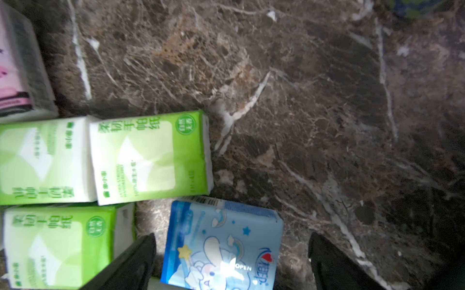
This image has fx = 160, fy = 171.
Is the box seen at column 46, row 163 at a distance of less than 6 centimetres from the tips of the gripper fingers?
no
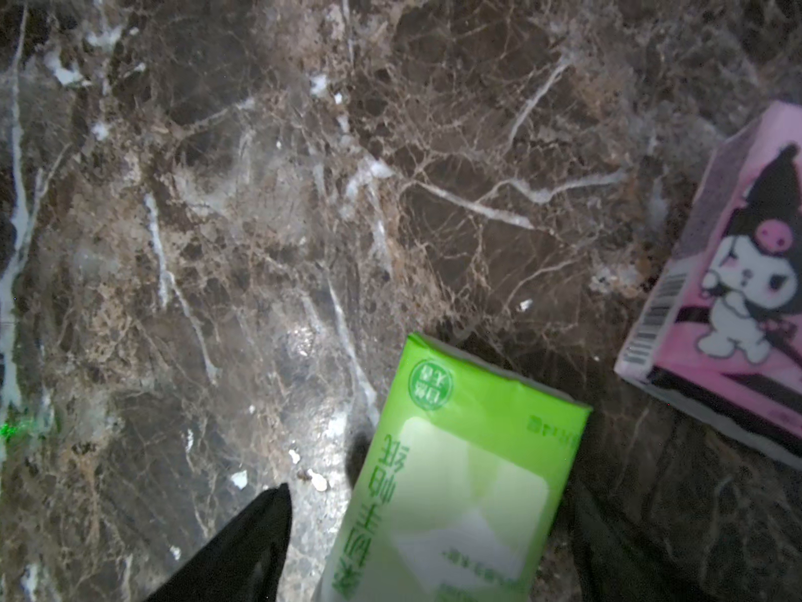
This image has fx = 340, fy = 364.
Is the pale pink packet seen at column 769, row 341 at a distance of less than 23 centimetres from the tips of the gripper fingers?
yes
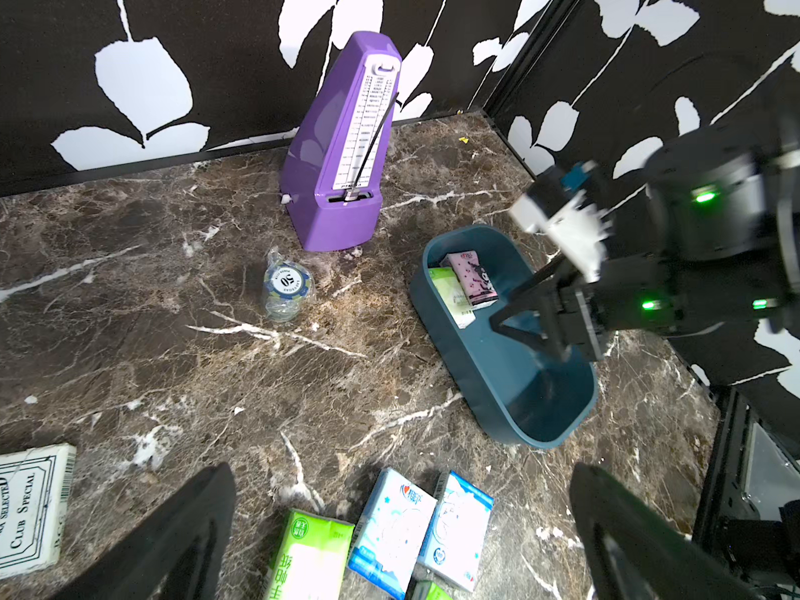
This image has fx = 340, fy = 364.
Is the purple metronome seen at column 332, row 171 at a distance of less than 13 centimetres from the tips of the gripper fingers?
no
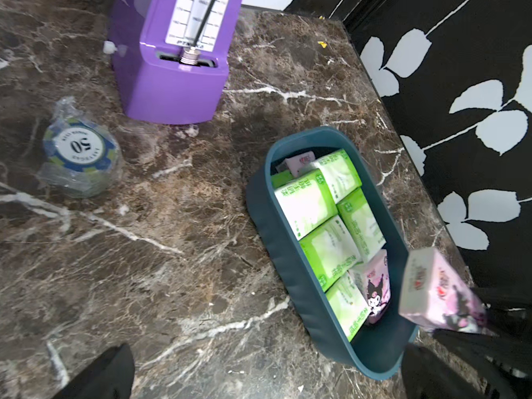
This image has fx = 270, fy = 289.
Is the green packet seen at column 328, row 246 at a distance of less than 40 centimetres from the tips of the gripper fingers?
yes
